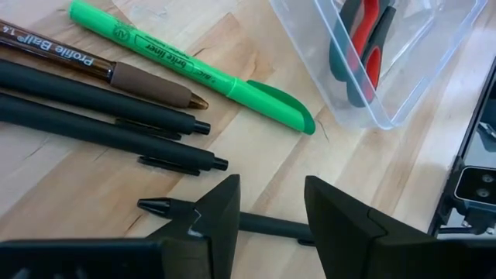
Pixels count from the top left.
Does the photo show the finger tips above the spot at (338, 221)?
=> Yes.
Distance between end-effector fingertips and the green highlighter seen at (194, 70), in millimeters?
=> The green highlighter seen at (194, 70) lies roughly 68 mm from the fingertips.
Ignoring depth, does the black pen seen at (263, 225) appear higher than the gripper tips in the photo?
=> No.
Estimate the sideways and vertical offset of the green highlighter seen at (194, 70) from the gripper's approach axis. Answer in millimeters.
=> Aligning the claw with the green highlighter seen at (194, 70) in the gripper's frame takes 38 mm to the left and 46 mm up.
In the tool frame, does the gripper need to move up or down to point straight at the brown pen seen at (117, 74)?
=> For pointing at the brown pen seen at (117, 74), the required vertical shift in the gripper's frame is up.
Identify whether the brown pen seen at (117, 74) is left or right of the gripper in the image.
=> To bring the tool in line with the brown pen seen at (117, 74), nudge it left.
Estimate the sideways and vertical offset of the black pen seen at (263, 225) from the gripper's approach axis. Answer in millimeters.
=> To center the black pen seen at (263, 225) on the tool axis, the gripper moves 2 mm to the left and 41 mm down.
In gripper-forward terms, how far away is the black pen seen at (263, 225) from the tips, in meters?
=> The fingertips would come level with the black pen seen at (263, 225) after a forward move of 0.025 m.
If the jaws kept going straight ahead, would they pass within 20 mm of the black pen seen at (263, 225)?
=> no
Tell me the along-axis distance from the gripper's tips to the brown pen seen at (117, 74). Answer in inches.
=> The gripper's remaining advance to be level with the brown pen seen at (117, 74) is 0.4 in.
